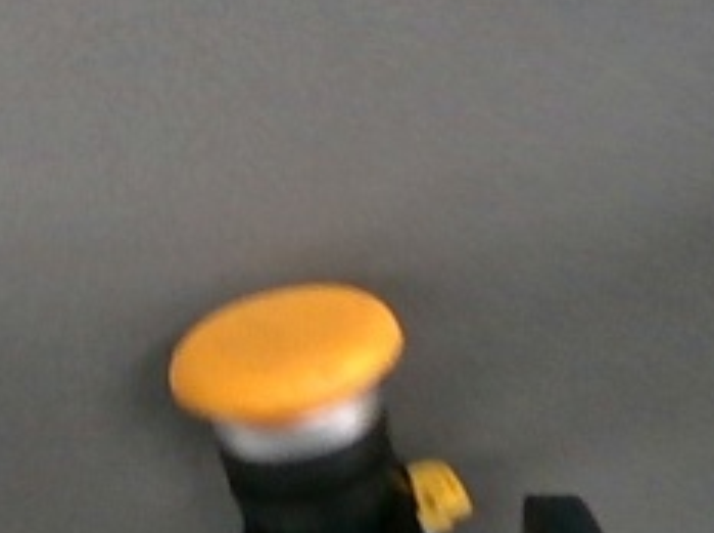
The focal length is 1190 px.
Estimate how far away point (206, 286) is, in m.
0.22
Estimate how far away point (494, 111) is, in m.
0.21
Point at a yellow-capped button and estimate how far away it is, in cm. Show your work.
Location: (286, 353)
Edge pixels: (176, 391), (390, 315)
Apparent span = sqrt((390 - 176)**2 + (391 - 315)**2) = 227 px
True span ~ 3.8 cm
Depth = focal length * true span / apparent span = 1190 * 3.8 / 227 = 19.9 cm
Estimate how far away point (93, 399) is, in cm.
22.3
